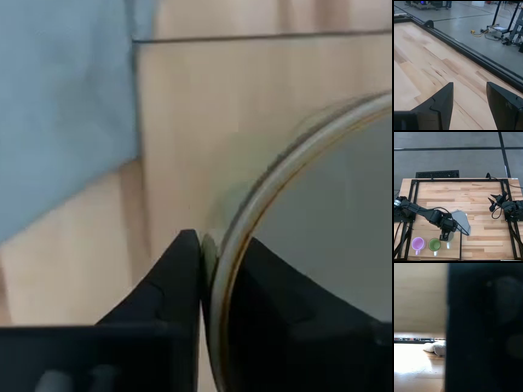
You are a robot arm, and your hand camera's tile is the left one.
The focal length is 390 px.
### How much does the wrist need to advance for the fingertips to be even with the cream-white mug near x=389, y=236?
0.8 centimetres

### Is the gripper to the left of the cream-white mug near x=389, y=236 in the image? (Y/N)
Y

